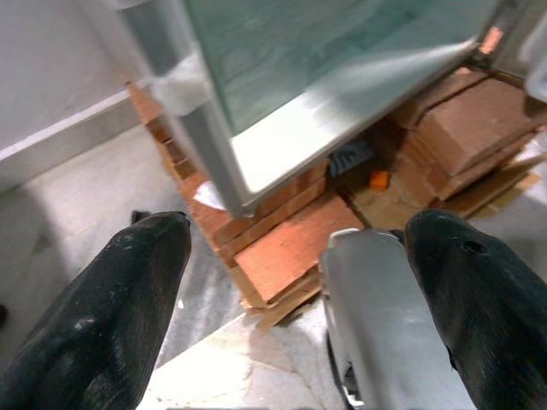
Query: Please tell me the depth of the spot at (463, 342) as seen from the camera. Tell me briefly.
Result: About 3 inches.
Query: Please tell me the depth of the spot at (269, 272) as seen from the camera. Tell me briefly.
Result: About 21 inches.
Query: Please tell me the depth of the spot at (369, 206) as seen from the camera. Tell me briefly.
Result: About 25 inches.
